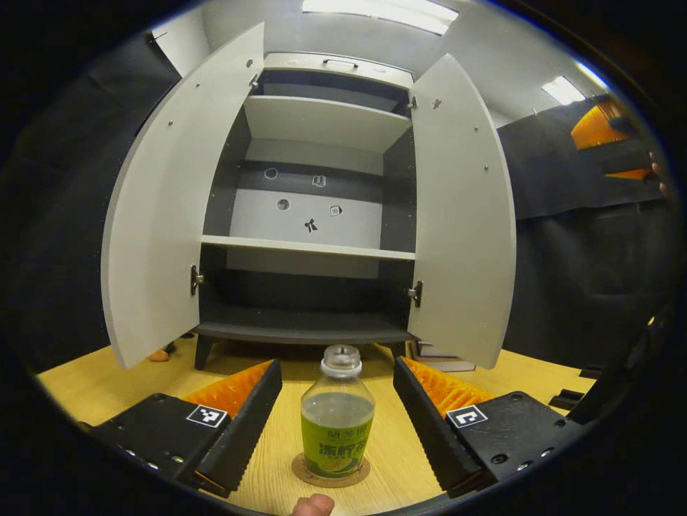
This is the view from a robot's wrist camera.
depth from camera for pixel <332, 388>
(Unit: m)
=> 0.135 m
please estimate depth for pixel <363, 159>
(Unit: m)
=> 0.720 m
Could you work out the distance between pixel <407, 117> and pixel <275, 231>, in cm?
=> 55.2 cm
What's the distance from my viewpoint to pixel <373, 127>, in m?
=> 0.569 m
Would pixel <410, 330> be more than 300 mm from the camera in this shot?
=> yes
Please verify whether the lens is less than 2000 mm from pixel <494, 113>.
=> yes
